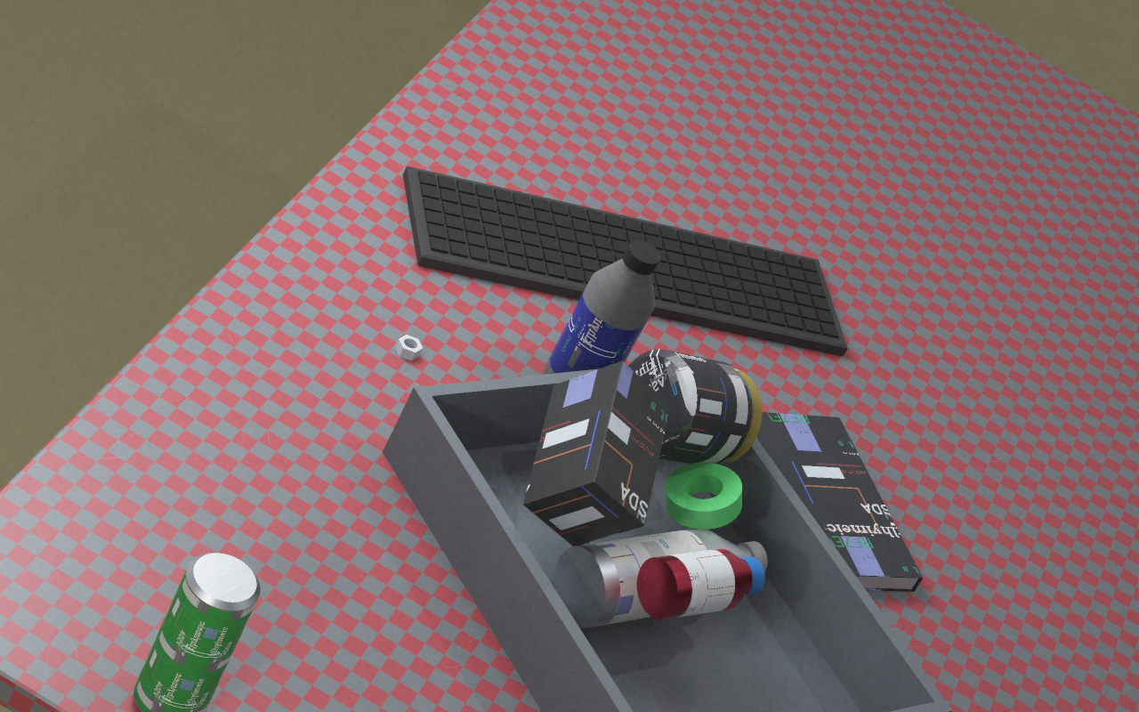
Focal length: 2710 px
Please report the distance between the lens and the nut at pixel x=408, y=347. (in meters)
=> 2.32 m
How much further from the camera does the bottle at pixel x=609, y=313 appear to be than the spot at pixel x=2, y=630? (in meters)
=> 0.39 m
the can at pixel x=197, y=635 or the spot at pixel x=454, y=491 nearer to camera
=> the can at pixel x=197, y=635
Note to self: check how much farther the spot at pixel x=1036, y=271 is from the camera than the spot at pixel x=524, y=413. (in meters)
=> 0.58 m
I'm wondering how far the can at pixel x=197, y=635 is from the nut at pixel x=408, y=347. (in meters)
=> 0.52 m
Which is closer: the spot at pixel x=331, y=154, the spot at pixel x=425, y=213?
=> the spot at pixel x=425, y=213
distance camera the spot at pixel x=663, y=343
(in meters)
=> 2.49 m
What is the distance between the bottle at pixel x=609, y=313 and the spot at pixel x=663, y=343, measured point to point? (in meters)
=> 0.19 m
